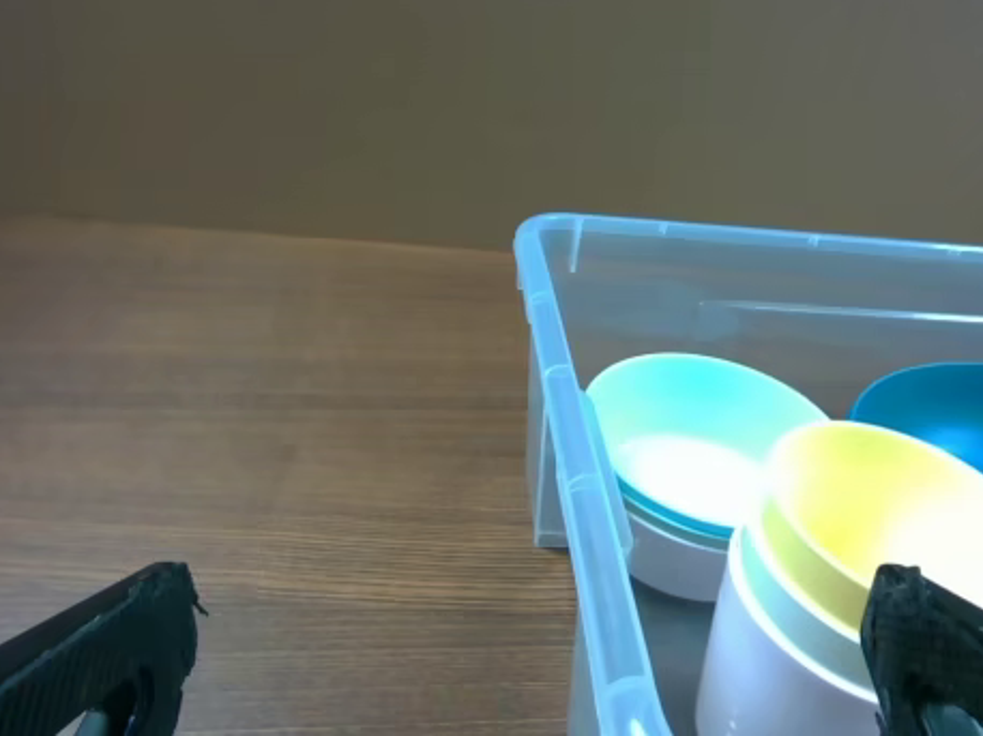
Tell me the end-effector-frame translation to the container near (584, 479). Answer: right: 1.4 centimeters / down: 3.8 centimeters / forward: 7.9 centimeters
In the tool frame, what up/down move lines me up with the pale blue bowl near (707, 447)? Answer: down: 13.3 centimeters
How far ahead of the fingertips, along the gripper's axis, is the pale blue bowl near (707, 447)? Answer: around 23.4 centimeters
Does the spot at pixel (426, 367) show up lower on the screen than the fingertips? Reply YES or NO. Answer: NO
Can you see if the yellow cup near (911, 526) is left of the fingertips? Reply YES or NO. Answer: NO
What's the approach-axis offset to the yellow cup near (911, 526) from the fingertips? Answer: around 9.0 centimeters
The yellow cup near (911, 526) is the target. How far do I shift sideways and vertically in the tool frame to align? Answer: right: 11.2 centimeters / down: 6.4 centimeters
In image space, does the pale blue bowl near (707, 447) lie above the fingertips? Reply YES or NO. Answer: YES
